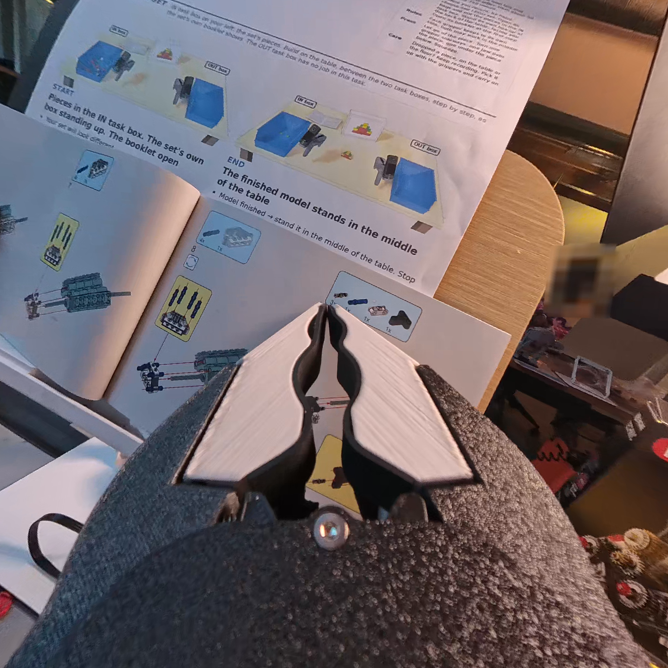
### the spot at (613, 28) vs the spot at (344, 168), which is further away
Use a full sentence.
Looking at the spot at (613, 28) and the spot at (344, 168), the one further back is the spot at (613, 28).

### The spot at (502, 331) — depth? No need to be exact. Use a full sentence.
Along the camera's viewing axis, the spot at (502, 331) is 15 centimetres out.

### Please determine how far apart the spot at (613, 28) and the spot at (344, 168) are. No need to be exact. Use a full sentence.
The estimated distance from the spot at (344, 168) to the spot at (613, 28) is 376 centimetres.

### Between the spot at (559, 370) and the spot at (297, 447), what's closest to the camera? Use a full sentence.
Comparing how far the spot at (559, 370) and the spot at (297, 447) are from the camera, the nearer is the spot at (297, 447).

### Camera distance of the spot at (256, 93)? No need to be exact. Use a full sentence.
In camera coordinates, the spot at (256, 93) has a depth of 18 centimetres.

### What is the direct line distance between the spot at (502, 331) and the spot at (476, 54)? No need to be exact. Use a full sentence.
Measured in 3D, the distance from the spot at (502, 331) to the spot at (476, 54) is 16 centimetres.

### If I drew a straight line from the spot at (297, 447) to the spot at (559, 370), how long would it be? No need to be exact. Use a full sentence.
The segment joining the spot at (297, 447) and the spot at (559, 370) has a length of 176 centimetres.

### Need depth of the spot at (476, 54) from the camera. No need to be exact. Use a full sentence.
The spot at (476, 54) lies at roughly 18 centimetres from the camera.

